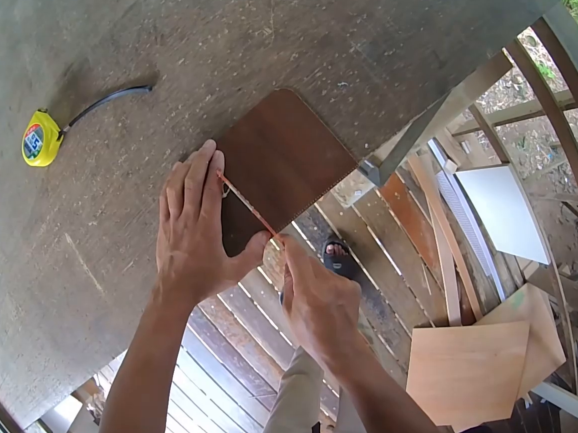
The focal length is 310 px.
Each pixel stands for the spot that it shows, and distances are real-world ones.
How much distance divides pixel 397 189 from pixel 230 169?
0.91 metres

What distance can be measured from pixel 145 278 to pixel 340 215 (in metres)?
0.87

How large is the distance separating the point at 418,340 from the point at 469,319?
0.25 meters

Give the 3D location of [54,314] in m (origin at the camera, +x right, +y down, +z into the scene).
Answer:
(-0.371, 0.154, 0.365)

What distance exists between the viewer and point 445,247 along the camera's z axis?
1.09 meters

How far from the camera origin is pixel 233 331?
120.4 centimetres

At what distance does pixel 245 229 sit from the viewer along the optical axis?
326mm

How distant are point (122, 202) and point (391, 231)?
39.02 inches

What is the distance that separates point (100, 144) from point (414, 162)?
1.05 meters

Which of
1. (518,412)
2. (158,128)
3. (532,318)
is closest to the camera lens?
(158,128)

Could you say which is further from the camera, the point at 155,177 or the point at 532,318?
the point at 532,318

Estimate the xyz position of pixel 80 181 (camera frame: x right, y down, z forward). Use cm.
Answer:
(-27.2, -4.8, 33.4)

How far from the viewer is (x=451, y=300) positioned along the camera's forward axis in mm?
1115

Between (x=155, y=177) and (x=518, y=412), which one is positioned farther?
(x=518, y=412)

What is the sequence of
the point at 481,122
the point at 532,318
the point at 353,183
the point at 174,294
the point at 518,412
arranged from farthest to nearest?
1. the point at 518,412
2. the point at 532,318
3. the point at 481,122
4. the point at 353,183
5. the point at 174,294

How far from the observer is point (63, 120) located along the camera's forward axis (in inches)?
12.92

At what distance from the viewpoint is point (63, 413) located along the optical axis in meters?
1.06

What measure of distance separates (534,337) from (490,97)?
399.4 cm

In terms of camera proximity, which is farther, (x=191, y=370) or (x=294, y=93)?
(x=191, y=370)

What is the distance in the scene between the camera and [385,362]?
1157 mm

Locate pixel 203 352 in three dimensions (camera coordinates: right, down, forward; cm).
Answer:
(-37.7, 60.3, 123.7)

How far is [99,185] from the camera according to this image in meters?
0.33

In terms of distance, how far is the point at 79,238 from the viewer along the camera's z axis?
0.34m
